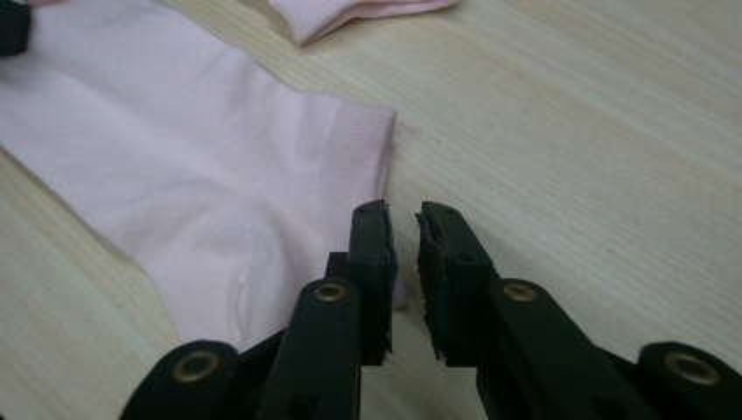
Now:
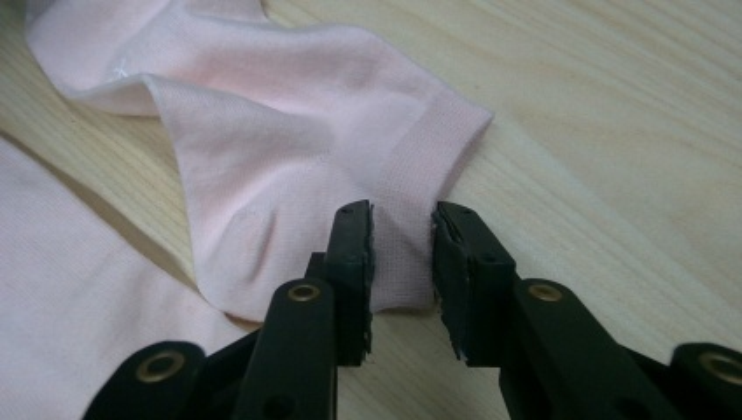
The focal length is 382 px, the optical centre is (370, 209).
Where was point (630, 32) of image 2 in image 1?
out of view
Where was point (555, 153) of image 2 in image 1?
out of view
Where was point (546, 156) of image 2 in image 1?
out of view
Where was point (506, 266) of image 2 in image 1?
on the gripper
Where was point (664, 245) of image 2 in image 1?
[679, 34]
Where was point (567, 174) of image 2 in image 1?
out of view
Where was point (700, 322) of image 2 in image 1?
[715, 89]
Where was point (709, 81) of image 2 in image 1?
out of view
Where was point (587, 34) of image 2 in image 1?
out of view
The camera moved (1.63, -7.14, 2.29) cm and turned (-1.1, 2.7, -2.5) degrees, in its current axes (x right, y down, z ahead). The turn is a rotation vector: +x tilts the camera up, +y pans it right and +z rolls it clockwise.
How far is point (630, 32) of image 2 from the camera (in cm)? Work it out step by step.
In image 1: out of view, so can't triangulate
Depth by eye ≈ 13.5 cm
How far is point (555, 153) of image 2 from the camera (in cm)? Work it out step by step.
In image 1: out of view, so can't triangulate
Depth by eye ≈ 12.4 cm
